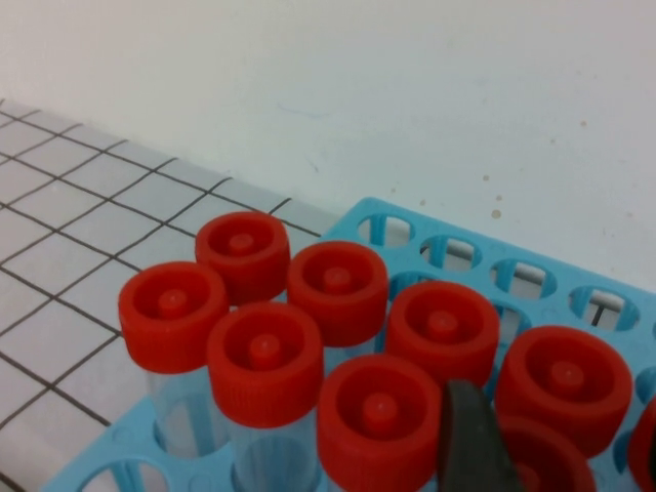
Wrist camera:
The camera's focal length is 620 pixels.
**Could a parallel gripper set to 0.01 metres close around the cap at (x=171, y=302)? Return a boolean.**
false

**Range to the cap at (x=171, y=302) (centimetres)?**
Depth: 15.2 centimetres.

